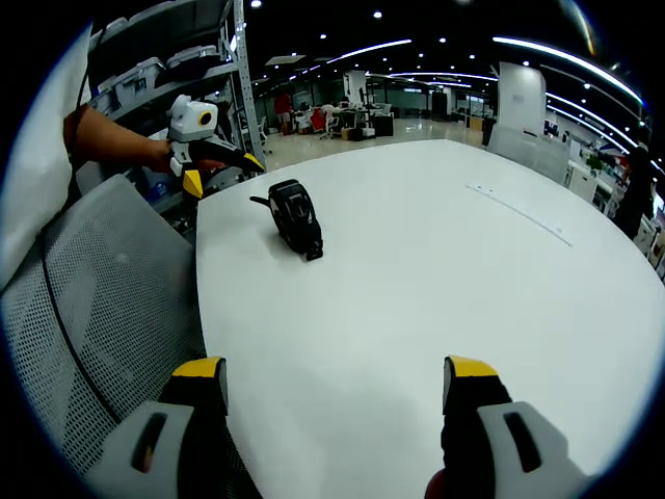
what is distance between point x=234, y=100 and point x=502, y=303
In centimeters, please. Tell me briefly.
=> Measured in 3D, the distance from point x=234, y=100 to point x=502, y=303 is 172.7 centimeters.
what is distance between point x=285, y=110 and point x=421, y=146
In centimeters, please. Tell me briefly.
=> Measured in 3D, the distance from point x=285, y=110 to point x=421, y=146 is 591.1 centimeters.
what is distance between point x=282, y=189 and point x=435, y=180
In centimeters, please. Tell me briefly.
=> Measured in 3D, the distance from point x=282, y=189 to point x=435, y=180 is 38.0 centimeters.
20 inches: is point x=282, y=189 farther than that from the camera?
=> No.
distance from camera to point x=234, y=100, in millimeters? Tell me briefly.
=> The camera is separated from point x=234, y=100 by 1127 millimeters.
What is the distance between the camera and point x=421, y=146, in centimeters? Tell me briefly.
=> The range from the camera to point x=421, y=146 is 75.9 centimeters.
